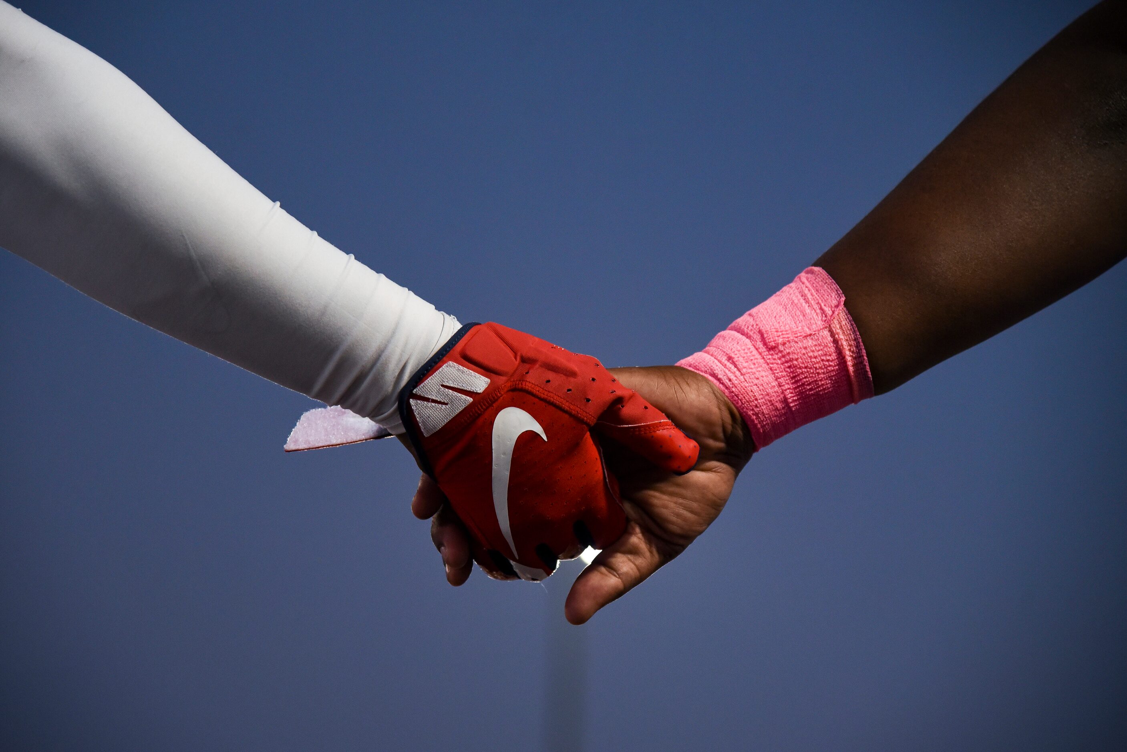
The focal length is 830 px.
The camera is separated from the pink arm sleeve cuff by 18 inches.
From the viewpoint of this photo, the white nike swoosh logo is 15 inches away.
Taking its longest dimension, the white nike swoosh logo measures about 3 inches.
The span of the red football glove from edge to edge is 4 inches.
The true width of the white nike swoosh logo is 1 inch.
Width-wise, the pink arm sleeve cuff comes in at 3 inches.
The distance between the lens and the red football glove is 15 inches.
